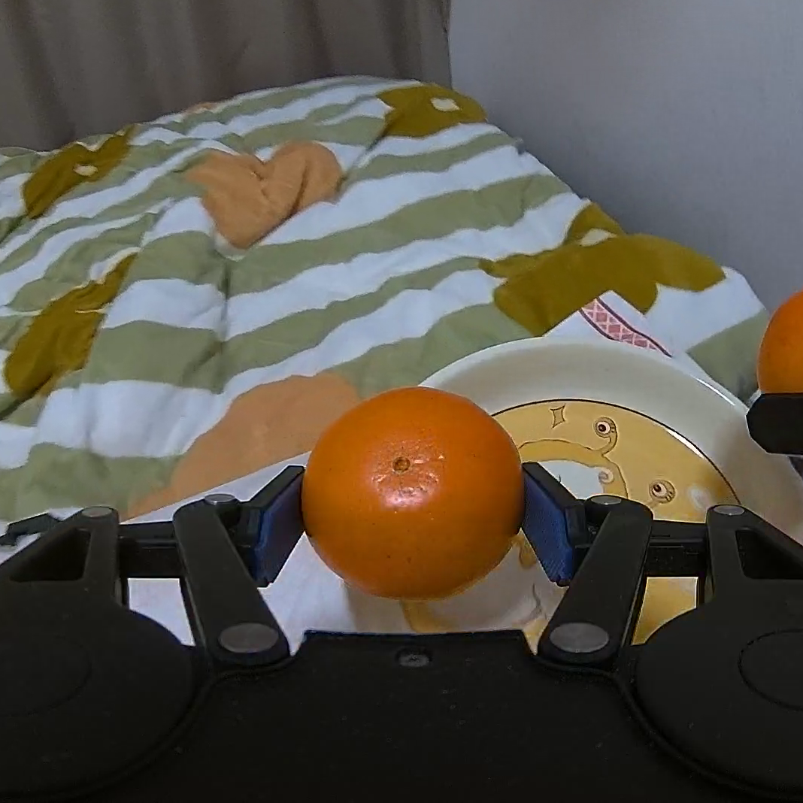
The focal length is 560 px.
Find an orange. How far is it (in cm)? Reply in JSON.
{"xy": [413, 485], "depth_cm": 12.4}
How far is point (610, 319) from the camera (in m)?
0.337
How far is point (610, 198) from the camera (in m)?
0.896
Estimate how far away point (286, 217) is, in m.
0.718
